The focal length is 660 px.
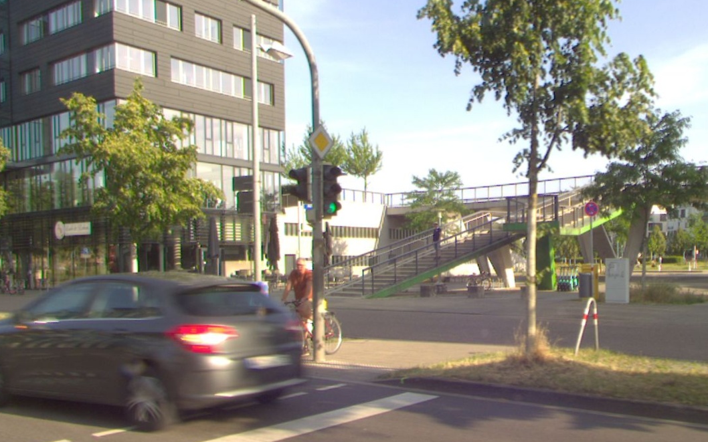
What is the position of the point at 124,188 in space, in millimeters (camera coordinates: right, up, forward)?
(-4590, 598, 14529)

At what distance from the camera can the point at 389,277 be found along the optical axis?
30678 mm

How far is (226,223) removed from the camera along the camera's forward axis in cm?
4755

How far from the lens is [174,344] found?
637 cm

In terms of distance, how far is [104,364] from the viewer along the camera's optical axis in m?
6.90

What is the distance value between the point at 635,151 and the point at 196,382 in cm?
653

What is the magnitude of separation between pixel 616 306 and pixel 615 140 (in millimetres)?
13689

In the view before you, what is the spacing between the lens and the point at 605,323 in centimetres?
1630

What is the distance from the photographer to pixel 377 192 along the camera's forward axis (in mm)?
58733

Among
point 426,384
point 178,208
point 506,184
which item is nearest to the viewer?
point 426,384

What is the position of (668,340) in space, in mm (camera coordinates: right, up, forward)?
(6709, -2437, 13057)

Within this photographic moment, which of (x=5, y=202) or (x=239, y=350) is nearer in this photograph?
(x=239, y=350)

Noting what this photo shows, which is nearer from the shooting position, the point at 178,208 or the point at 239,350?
the point at 239,350

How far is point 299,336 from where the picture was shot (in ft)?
21.5

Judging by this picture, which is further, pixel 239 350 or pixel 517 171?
pixel 517 171

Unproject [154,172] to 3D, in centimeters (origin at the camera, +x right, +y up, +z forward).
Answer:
(-416, 97, 1511)

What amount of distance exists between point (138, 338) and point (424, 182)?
42554 mm

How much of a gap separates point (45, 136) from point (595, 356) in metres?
48.8

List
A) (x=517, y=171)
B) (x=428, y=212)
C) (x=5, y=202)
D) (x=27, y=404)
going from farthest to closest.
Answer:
1. (x=428, y=212)
2. (x=5, y=202)
3. (x=517, y=171)
4. (x=27, y=404)

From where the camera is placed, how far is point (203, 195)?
53.4 feet

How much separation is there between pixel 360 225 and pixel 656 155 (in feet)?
115

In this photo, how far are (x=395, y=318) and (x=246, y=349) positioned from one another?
1371cm

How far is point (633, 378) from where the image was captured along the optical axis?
812cm
